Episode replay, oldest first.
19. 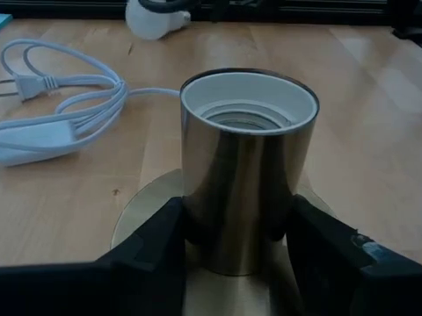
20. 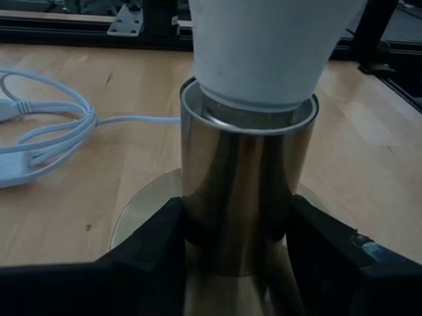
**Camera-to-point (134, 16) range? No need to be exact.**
50 centimetres

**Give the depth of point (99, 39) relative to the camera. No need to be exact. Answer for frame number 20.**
45 centimetres

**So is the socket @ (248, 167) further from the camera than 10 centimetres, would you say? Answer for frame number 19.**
nope

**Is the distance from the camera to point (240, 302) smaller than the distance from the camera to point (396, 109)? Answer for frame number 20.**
yep

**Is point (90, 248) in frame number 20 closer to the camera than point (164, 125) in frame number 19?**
yep

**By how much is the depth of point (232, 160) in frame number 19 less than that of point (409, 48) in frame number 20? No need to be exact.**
45 centimetres

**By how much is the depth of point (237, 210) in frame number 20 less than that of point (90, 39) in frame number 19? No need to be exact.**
31 centimetres

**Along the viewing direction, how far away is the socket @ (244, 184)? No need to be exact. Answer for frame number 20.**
7 centimetres

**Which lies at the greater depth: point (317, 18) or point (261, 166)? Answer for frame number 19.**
point (317, 18)

